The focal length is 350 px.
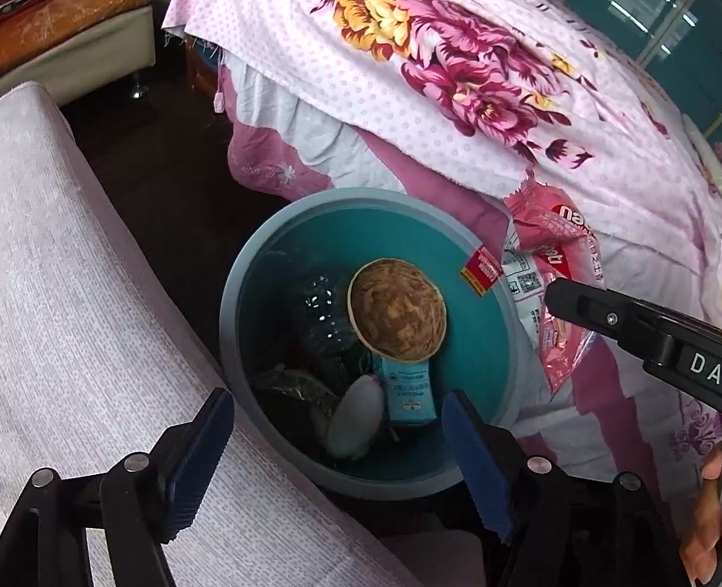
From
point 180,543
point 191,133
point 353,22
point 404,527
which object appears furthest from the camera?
point 191,133

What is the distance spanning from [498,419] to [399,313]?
15.3 cm

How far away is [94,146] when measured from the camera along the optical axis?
750mm

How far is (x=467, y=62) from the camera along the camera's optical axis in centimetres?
23.3

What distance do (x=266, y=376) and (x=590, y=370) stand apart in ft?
1.045

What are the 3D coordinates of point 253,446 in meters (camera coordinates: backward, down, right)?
(-0.134, 0.065, -0.045)

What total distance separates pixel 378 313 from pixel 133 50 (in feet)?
3.329

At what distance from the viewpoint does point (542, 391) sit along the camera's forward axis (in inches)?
14.26

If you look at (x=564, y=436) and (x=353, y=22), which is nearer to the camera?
(x=353, y=22)

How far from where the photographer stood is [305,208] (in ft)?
0.840

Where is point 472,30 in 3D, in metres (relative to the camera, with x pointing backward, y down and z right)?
(-0.246, -0.245, 0.109)

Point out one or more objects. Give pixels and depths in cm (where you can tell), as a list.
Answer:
- bin (282,231): 25.1 cm
- white bowl (355,417)

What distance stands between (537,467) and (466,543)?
257 millimetres

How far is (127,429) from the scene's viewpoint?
0.384 feet

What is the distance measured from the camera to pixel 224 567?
10.3 centimetres

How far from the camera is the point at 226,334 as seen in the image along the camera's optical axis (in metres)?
0.200

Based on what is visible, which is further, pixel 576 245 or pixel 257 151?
pixel 257 151

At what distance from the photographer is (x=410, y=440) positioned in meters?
0.300
